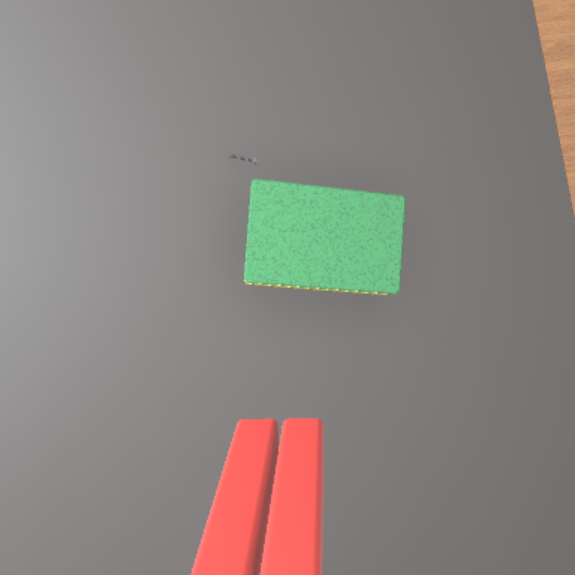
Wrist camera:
### In the direction the gripper is pointing, how far off is the sponge? Answer in a sentence.
To be level with the sponge, the gripper must still advance 19.7 cm.

### In the direction the gripper is pointing, how far off is the surface at (x=190, y=289)? Answer in a sentence.
To be level with the surface at (x=190, y=289), the gripper must still advance 20.2 cm.

### In the direction the gripper is pointing, how far off is the surface at (x=405, y=135)? Answer in a sentence.
To be level with the surface at (x=405, y=135), the gripper must still advance 25.8 cm.

### In the direction the gripper is pointing, how far off is the surface at (x=461, y=71)? Answer in a sentence.
To be level with the surface at (x=461, y=71), the gripper must still advance 28.1 cm.

### What left-right shift would put the TCP in line with the sponge? Answer in a sentence.
The left-right offset of the sponge with respect to the end effector is 0.8 cm to the right.

### Does reaching the surface at (x=190, y=289) mean moving the hand left or right? Answer in a sentence.
With the gripper as reference, the surface at (x=190, y=289) sits to the left.

